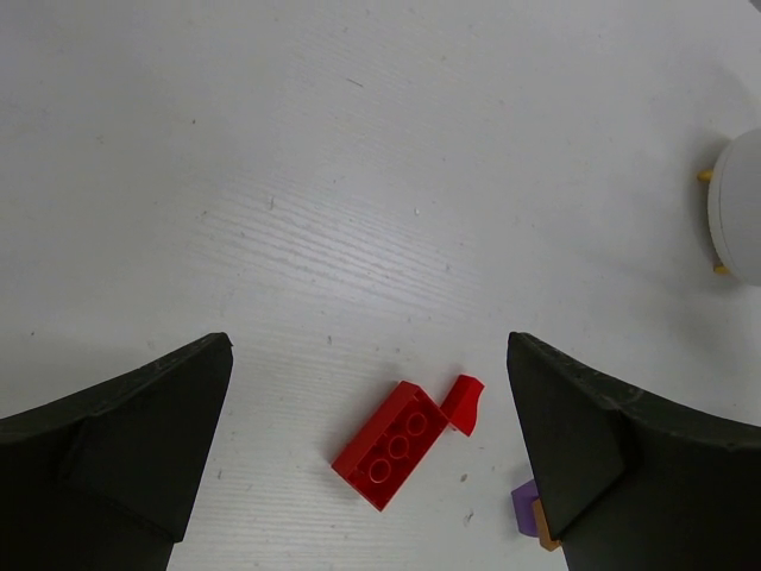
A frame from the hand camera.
Where's the purple lego @ 524,494 relative to the claw, left or right? Tell me briefly.
Answer:
Right!
How far is the fingertip position from the red lego @ 384,452 in m? Tell me briefly.
Answer:
About 0.126 meters straight-line.
distance from camera to the purple lego @ 524,494 in m? Tell me briefly.
Answer:
0.315 meters from the camera.
